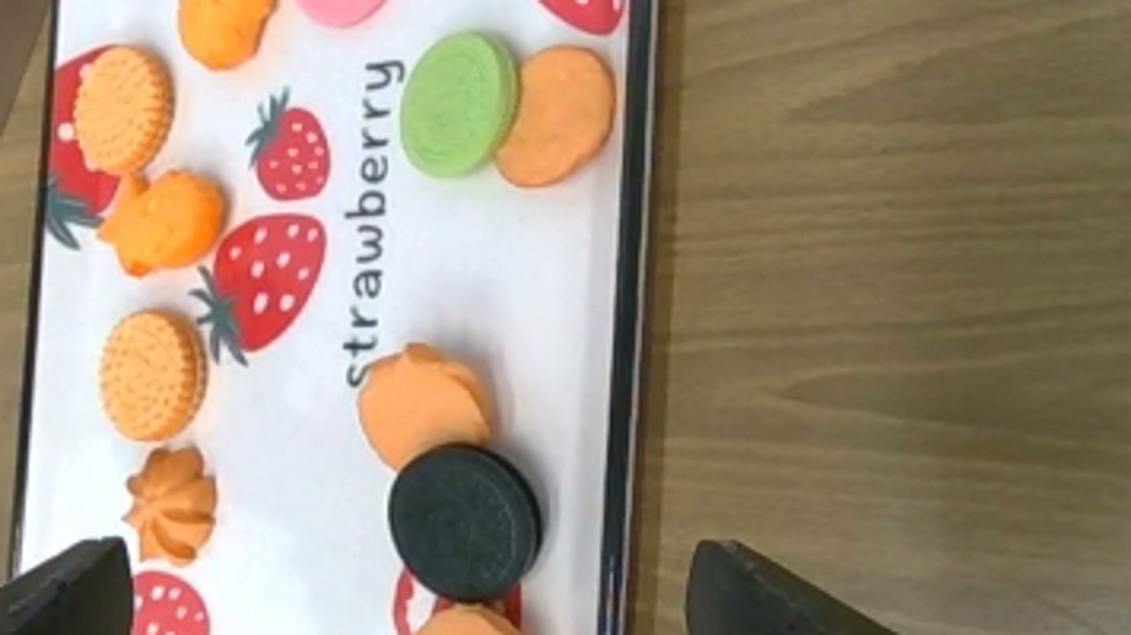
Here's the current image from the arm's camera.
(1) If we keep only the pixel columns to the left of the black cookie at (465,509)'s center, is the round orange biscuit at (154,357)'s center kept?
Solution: Yes
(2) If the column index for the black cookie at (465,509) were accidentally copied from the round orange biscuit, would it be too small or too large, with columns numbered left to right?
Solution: Too small
